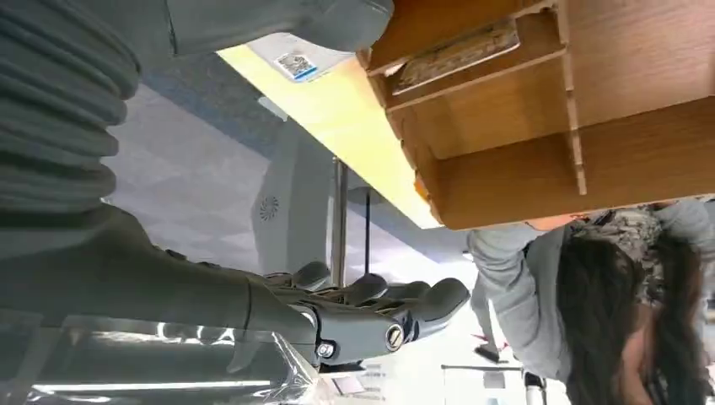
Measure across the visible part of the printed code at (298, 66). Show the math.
Actual size ≈ 2.1 cm
Edges: (286, 55), (307, 74)
Size in the image = √((307 − 286)² + (74 − 55)²) = 28 px
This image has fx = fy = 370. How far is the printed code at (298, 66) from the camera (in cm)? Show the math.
Depth = focal length × actual size / size in the image = 370 × 2.1 / 28 = 27.8 cm
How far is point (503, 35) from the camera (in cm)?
15.5
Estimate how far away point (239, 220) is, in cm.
289.2
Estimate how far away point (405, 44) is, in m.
0.196
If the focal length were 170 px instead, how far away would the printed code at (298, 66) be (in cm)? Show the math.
Depth = focal length × actual size / size in the image = 170 × 2.1 / 28 = 12.8 cm
